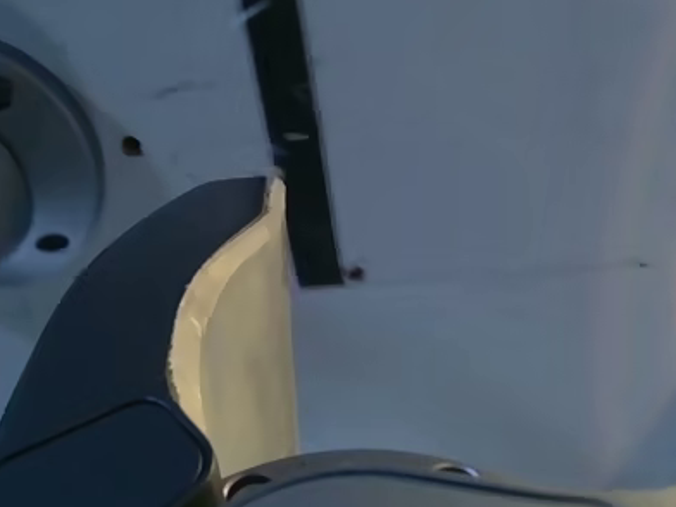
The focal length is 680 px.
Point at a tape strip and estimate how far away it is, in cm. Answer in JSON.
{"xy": [285, 93], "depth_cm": 24.3}
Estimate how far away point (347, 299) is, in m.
0.29
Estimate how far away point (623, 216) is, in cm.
25.6
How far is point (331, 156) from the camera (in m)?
0.25
